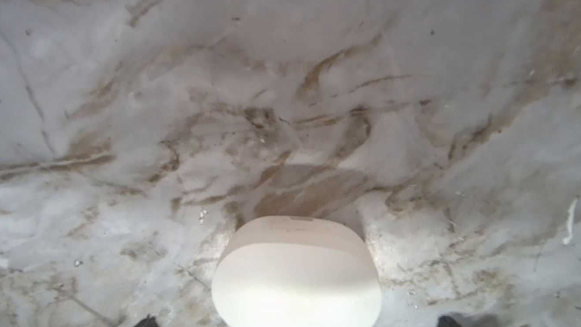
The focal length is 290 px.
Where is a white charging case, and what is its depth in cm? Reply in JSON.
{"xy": [295, 280], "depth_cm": 9.9}
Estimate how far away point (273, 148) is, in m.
0.11
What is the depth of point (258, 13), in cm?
9.6
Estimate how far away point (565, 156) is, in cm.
10.6
